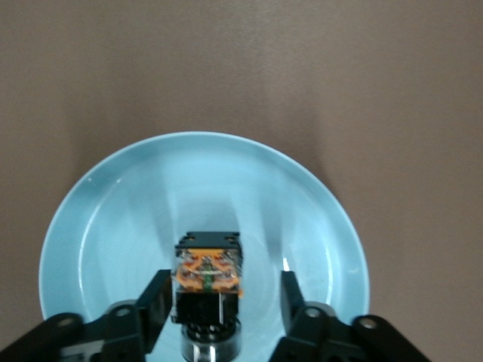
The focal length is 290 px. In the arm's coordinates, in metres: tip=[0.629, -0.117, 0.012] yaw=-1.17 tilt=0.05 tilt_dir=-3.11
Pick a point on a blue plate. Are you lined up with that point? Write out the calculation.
Blue plate: pixel (167, 186)
Spot straight below the gripper: (225, 294)
Gap right in the picture ~ -0.034 m
Gap up in the picture ~ 0.060 m
Picture right, in the arm's axes = (cos(yaw), sin(yaw)) = (cos(-1.17), sin(-1.17)) = (0.390, -0.921)
Picture up, in the arm's axes = (-sin(yaw), cos(yaw)) = (0.921, 0.390)
Move = gap right * picture right + gap up * picture up = -0.034 * (0.390, -0.921) + 0.060 * (0.921, 0.390) = (0.042, 0.055) m
Goal = tip + move = (0.629, -0.117) + (0.042, 0.055) = (0.671, -0.062) m
Length of the move = sqrt(0.042**2 + 0.055**2) = 0.069 m
Lined up (within 0.02 m)? 0.069 >= 0.02, so no
